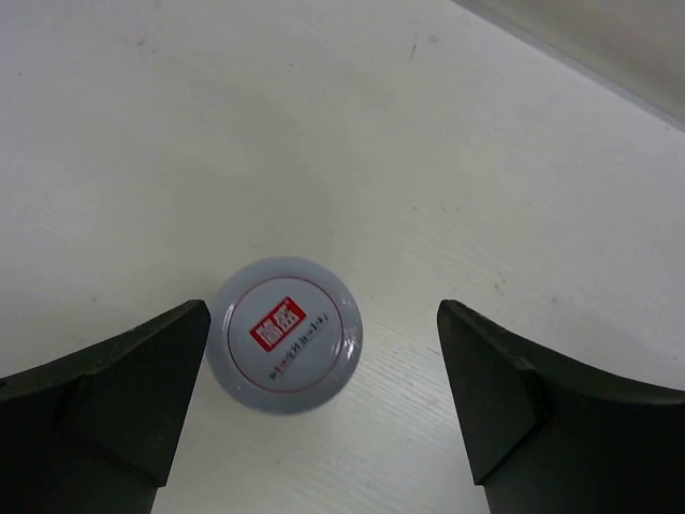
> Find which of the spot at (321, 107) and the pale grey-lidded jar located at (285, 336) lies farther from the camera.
The spot at (321, 107)
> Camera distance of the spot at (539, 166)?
About 32.1 centimetres
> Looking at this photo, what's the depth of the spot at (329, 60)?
About 31.0 centimetres
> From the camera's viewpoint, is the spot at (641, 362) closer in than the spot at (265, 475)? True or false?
False
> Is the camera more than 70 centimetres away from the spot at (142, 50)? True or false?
False
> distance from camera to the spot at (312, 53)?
About 30.9 centimetres
